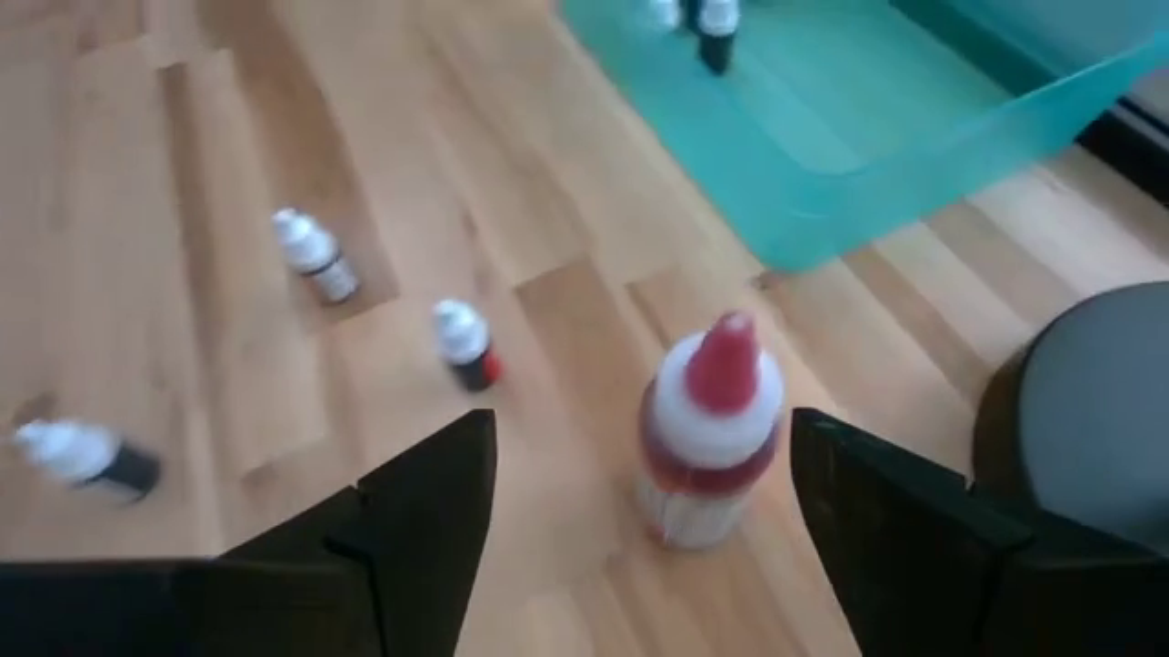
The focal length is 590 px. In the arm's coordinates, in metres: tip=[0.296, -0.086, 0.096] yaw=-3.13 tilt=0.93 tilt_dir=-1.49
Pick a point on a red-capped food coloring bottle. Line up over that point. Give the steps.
Red-capped food coloring bottle: pixel (713, 402)
Going straight down, the gripper lands at: (653, 492)
Error right in the picture ≈ 0.013 m
Error up in the picture ≈ 0.009 m
Picture right, in the arm's axes = (cos(yaw), sin(yaw)) = (cos(-3.13), sin(-3.13)) = (-1.000, -0.012)
Picture up, in the arm's axes = (-sin(yaw), cos(yaw)) = (0.012, -1.000)
Move = error right * picture right + error up * picture up = 0.013 * (-1.000, -0.012) + 0.009 * (0.012, -1.000) = (-0.013, -0.009) m
New position = tip + move = (0.296, -0.086) + (-0.013, -0.009) = (0.283, -0.095) m
Distance to move = sqrt((-0.013)^2 + (-0.009)^2) = 0.016 m
Lined up before the move (within 0.02 m)? 0.016 < 0.02, so yes
